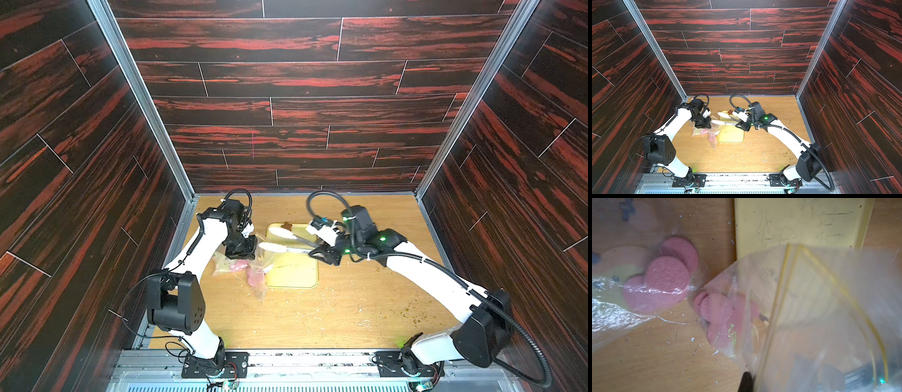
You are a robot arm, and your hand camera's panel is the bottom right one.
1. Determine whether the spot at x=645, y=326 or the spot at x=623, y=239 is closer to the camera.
the spot at x=623, y=239
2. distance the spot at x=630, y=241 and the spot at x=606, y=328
10 cm
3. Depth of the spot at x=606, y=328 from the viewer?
16 cm
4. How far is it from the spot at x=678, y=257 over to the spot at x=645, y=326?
10 cm
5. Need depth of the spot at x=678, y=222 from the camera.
16 cm
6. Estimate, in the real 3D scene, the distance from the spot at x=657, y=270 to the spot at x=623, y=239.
4 cm
